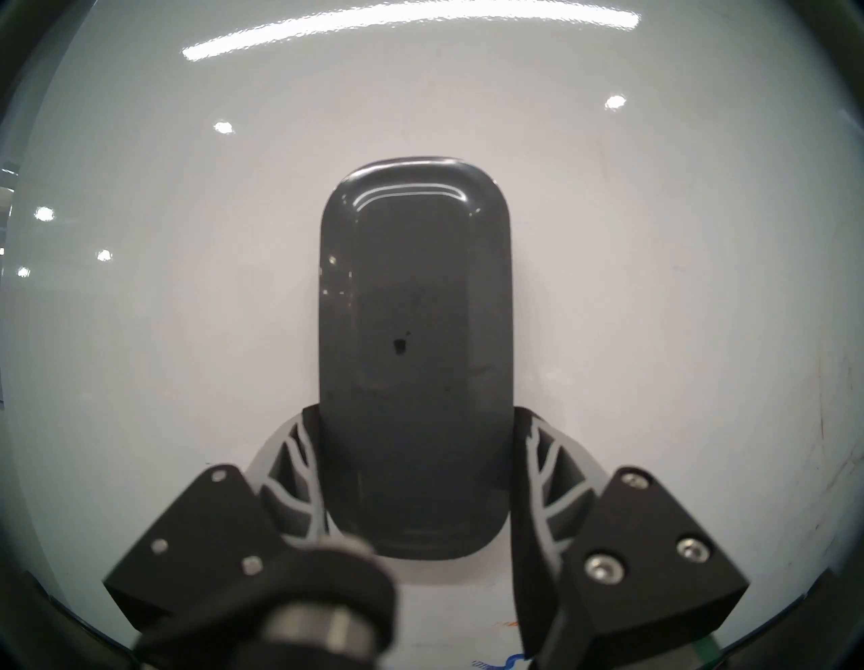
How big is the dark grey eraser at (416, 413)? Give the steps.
True span ≈ 12.5 cm
Opposite edges: (415, 157), (417, 559)
Span in pixels = sqrt((417 - 415)^2 + (559 - 157)^2) = 402 px
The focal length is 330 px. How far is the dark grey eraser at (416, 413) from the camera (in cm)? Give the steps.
Distance = focal length * true span / span in pixels = 330 * 12.5 / 402 = 10.3 cm
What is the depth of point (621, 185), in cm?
11.1
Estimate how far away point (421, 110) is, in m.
0.11
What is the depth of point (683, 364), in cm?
11.1
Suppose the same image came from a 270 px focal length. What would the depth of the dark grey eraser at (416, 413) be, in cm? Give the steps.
Distance = focal length * true span / span in pixels = 270 * 12.5 / 402 = 8.4 cm
